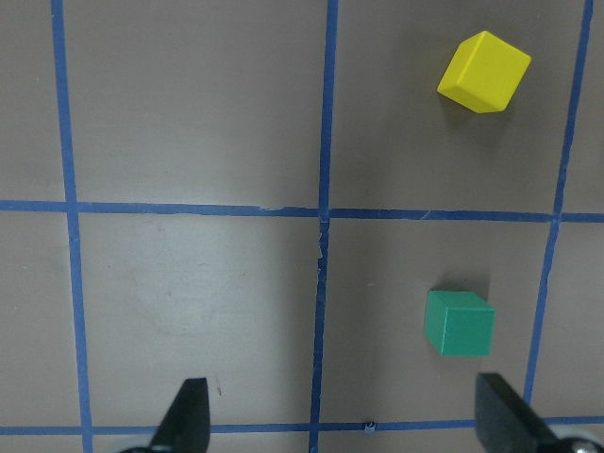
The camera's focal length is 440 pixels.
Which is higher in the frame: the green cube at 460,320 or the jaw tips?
the green cube at 460,320
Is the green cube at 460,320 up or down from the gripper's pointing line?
down
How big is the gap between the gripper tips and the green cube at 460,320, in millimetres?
289 millimetres
